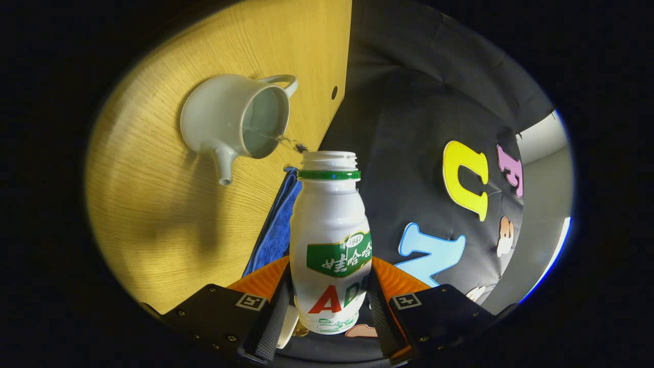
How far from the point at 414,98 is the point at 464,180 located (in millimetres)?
401

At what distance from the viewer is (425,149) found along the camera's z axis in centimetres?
44.3

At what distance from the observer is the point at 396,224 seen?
396mm

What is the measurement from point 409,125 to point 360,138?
18.9cm

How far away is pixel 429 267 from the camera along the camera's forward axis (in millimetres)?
355

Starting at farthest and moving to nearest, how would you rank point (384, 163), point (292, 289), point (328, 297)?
point (384, 163) → point (292, 289) → point (328, 297)

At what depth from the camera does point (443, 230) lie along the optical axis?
375mm

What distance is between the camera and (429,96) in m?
0.476

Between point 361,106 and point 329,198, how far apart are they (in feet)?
1.875

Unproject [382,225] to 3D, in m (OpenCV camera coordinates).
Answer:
(0.141, 0.110, 0.400)

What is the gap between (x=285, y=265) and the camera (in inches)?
4.21

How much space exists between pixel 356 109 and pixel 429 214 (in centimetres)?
46.3

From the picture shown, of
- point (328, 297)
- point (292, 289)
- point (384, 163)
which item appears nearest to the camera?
point (328, 297)

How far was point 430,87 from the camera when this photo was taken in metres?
0.459

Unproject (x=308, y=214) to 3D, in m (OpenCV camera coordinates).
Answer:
(-0.010, 0.015, 0.081)

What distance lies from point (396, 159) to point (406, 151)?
5.1cm

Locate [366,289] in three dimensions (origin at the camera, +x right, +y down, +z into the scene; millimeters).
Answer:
(27, 84, 96)

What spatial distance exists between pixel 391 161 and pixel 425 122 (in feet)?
0.808

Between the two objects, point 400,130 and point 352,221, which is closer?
point 352,221

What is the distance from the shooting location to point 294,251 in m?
0.083

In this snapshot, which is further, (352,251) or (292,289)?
(292,289)

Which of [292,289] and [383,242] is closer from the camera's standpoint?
[292,289]

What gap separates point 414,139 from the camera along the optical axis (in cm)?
45.8
